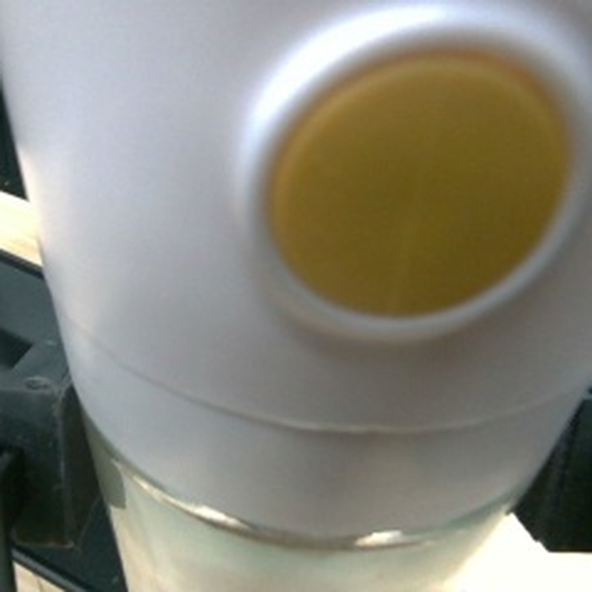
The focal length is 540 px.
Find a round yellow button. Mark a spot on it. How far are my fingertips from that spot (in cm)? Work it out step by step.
Where the fingertips would meet: pixel (280, 327), depth ≈ 11.2 cm
Round yellow button: pixel (423, 168), depth ≈ 3.9 cm
Ahead = object depth - fingertip depth = 3.9 - 11.2 = -7.3 cm
Right of the fingertips ≈ 0.5 cm
Down from the fingertips ≈ -1.6 cm
Total distance = sqrt(ahead^2 + right^2 + down^2) = sqrt((-7.3)^2 + 0.5^2 + (-1.6)^2) = 7.5 cm
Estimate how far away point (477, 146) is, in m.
0.039
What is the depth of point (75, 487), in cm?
7.6
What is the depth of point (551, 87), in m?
0.037
